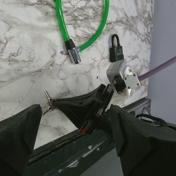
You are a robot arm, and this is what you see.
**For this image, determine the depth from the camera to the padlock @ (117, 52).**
46.5 cm

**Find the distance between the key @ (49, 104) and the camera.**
32.8 cm

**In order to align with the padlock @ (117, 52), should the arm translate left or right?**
Right

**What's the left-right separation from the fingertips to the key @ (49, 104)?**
Left 6.6 cm

